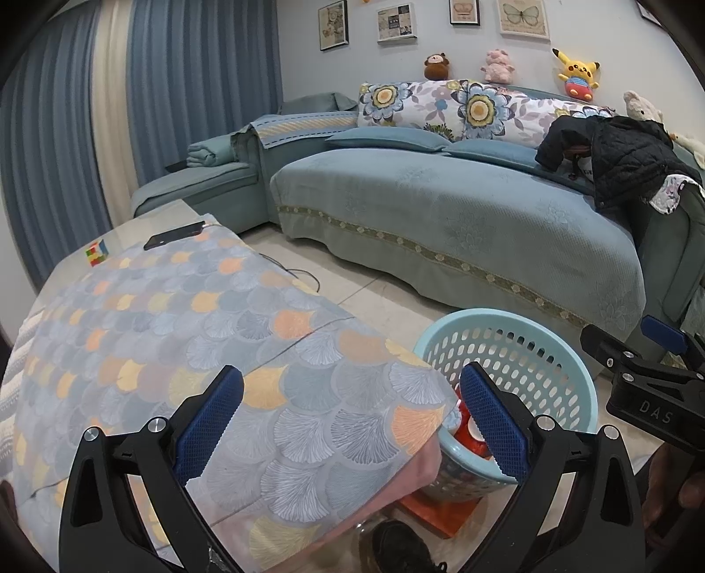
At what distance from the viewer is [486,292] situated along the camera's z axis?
2.407 feet

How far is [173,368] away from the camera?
0.233m

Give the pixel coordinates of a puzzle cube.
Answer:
(97, 254)

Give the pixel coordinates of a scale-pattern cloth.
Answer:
(185, 318)

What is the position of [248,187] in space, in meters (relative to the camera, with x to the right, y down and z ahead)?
(-0.575, -0.575, 1.339)

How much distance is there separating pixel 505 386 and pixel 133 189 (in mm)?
2581

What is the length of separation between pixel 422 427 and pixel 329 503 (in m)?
0.088

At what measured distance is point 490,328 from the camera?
1.264 ft

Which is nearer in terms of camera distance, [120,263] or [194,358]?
[194,358]

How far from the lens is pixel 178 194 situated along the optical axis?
1.070 meters

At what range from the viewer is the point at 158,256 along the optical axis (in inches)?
18.46

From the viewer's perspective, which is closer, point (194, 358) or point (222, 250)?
point (194, 358)

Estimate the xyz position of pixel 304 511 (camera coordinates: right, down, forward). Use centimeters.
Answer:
(-3.1, 14.4, 13.2)

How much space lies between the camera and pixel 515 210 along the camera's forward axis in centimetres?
56.7

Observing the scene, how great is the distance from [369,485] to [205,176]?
1.504 metres

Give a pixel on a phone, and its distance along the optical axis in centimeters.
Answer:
[174, 236], 54.1 centimeters

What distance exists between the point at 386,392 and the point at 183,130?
2.513 m

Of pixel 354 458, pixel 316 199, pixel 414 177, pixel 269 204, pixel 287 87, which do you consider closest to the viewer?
pixel 354 458

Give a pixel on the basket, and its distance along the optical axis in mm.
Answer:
(507, 326), 375 mm

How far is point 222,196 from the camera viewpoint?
1250mm

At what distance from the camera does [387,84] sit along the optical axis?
1220mm
